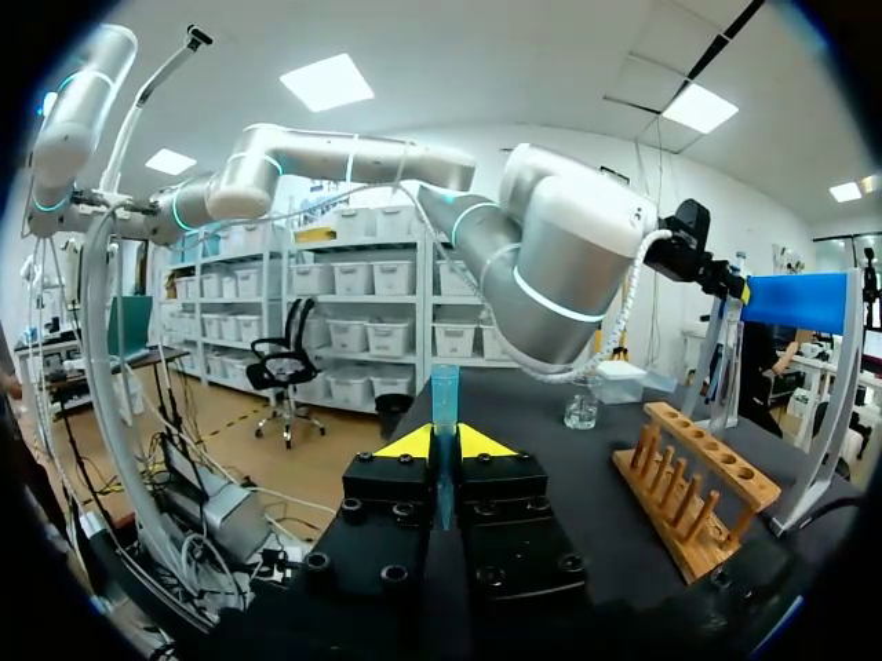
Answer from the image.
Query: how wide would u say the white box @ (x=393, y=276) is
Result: about 0.29 m
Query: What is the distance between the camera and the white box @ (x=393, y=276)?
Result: about 1.97 m
